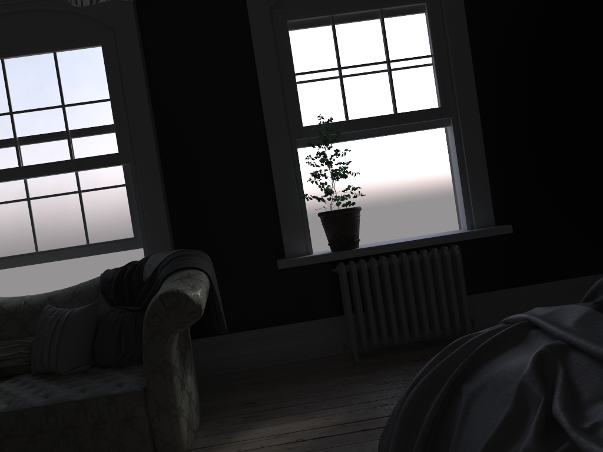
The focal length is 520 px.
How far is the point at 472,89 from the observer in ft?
14.7

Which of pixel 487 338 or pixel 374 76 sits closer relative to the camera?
pixel 487 338

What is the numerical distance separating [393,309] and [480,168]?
1447 mm

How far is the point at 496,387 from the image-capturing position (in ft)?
5.58

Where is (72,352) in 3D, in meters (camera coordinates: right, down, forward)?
(-1.49, 0.75, 3.39)

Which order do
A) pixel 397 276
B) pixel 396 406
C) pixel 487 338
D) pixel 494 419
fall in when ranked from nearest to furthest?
pixel 494 419 < pixel 487 338 < pixel 396 406 < pixel 397 276

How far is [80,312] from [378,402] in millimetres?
2036

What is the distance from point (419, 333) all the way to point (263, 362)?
1.36 m

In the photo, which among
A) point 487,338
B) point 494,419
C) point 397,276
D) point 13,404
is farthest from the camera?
point 397,276

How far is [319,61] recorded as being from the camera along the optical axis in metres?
4.47

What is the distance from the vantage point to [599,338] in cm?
167

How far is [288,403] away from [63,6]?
363 centimetres

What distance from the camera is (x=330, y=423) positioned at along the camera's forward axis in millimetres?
3083

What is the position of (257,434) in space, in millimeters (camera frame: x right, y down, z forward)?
(-263, 1169, 3088)

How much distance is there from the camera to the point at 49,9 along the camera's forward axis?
170 inches

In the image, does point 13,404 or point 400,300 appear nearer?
point 13,404

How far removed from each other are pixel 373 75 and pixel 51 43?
2697 mm

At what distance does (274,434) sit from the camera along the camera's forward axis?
3040mm

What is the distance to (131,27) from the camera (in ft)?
14.2

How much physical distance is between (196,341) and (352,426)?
1967mm

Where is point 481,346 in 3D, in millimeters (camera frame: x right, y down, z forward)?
(662, 403, 1915)

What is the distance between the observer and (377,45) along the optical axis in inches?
177

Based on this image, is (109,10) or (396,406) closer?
(396,406)
